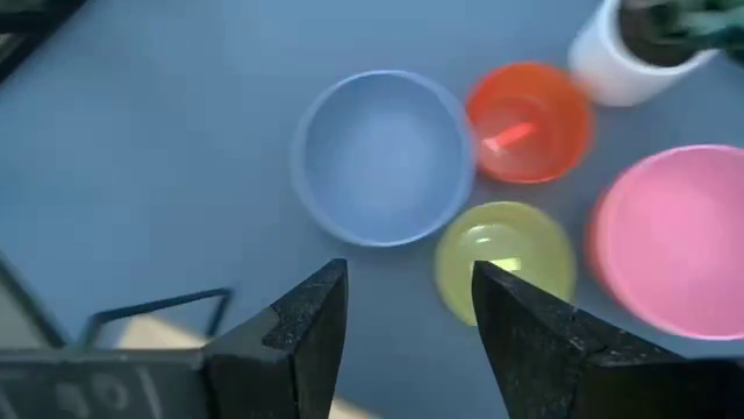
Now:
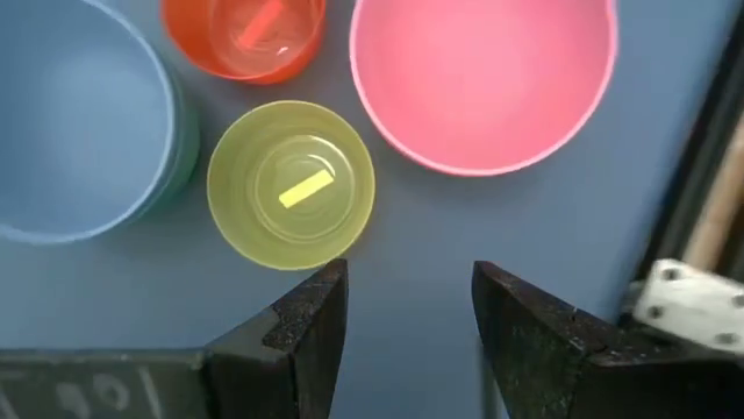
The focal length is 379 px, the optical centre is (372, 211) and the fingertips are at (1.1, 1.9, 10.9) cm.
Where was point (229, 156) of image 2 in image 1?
[461, 225]
